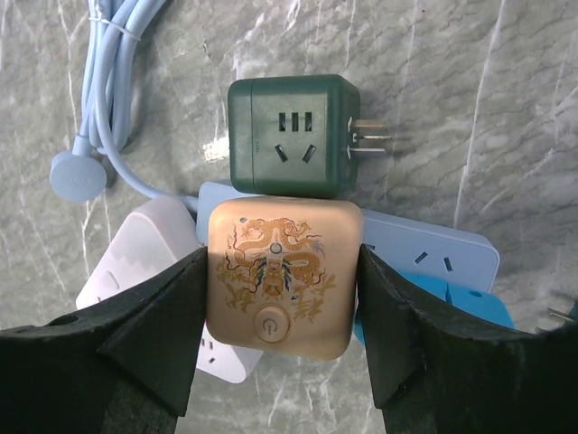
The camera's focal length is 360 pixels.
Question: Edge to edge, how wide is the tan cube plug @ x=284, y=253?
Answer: 5.5 cm

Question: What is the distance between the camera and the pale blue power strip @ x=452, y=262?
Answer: 18.3 cm

